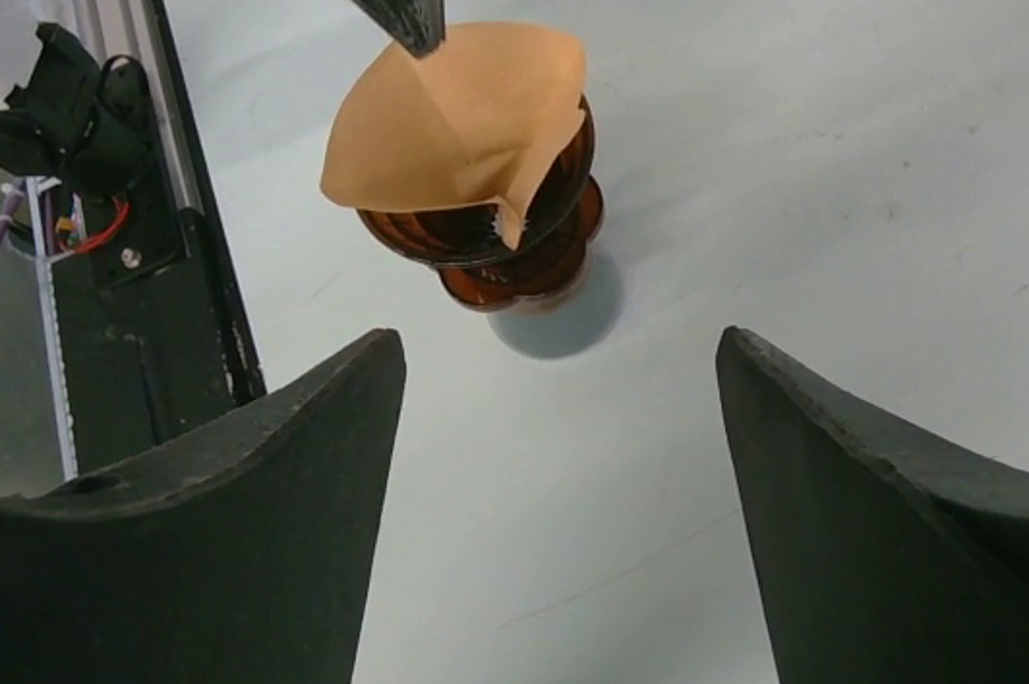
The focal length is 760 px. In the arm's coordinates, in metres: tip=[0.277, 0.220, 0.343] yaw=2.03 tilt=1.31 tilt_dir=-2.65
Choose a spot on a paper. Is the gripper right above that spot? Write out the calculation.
Paper: pixel (465, 126)
Where the gripper would land: (645, 507)
Gap right in the picture ≈ -0.055 m
Gap up in the picture ≈ 0.126 m
Picture right, in the arm's axes = (cos(yaw), sin(yaw)) = (cos(2.03), sin(2.03)) = (-0.443, 0.896)
Picture up, in the arm's axes = (-sin(yaw), cos(yaw)) = (-0.896, -0.443)
Move = gap right * picture right + gap up * picture up = -0.055 * (-0.443, 0.896) + 0.126 * (-0.896, -0.443) = (-0.089, -0.105) m
Target = tip + move = (0.277, 0.220) + (-0.089, -0.105) = (0.188, 0.115) m
Distance to move = sqrt((-0.089)^2 + (-0.105)^2) = 0.138 m
Lined up (within 0.02 m)? 0.138 >= 0.02, so no
